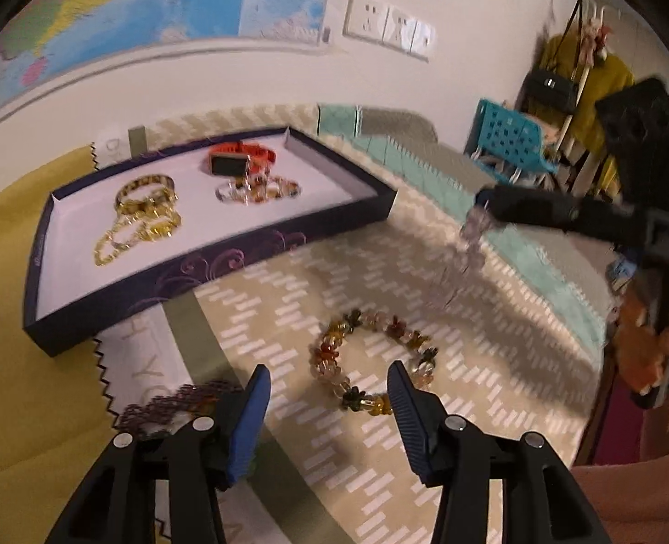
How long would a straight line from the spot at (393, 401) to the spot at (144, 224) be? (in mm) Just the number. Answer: 219
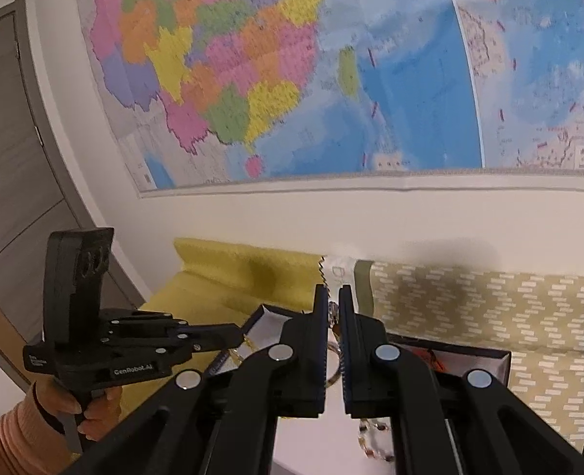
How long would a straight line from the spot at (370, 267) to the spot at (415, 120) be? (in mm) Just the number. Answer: 183
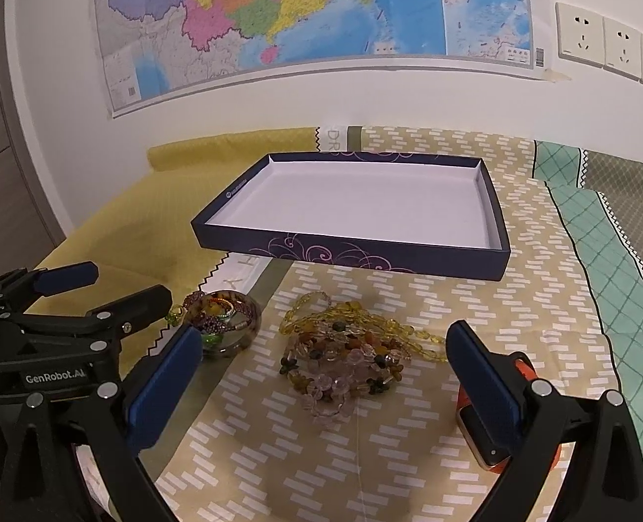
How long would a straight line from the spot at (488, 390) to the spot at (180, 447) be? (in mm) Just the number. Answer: 171
